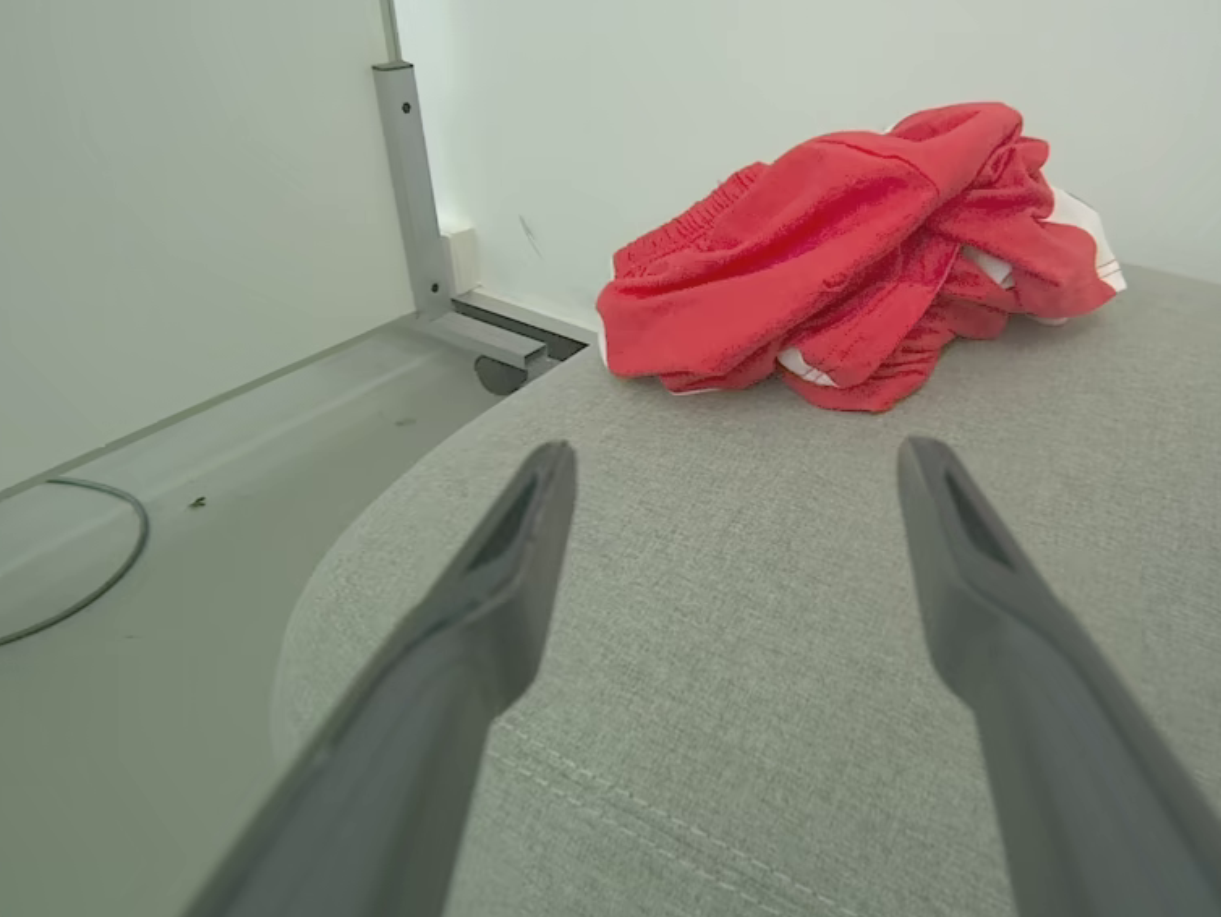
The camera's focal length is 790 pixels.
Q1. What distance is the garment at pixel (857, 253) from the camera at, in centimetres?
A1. 31.9 cm.

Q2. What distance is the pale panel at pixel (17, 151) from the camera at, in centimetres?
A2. 63.8 cm.

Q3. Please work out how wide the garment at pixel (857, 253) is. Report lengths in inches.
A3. 4.8 in.

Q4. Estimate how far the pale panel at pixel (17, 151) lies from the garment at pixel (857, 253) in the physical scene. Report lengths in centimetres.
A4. 75.0 cm.

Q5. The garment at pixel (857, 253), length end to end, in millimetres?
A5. 219 mm.

